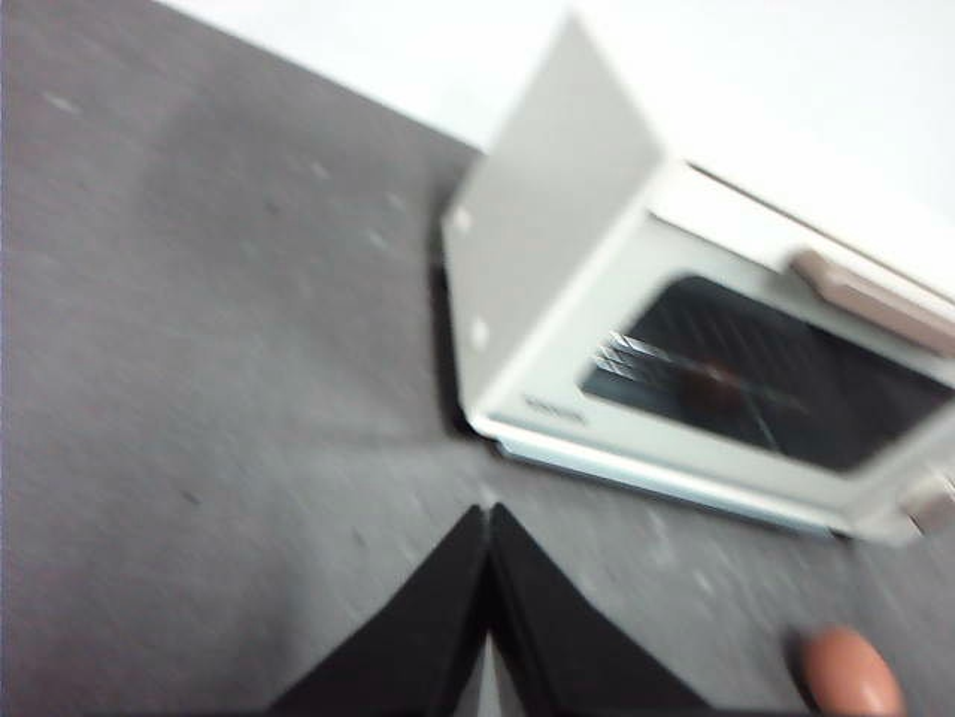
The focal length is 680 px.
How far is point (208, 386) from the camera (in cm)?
33.4
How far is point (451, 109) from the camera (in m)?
0.72
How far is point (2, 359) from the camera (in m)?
0.29
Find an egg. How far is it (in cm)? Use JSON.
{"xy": [851, 677], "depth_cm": 37.5}
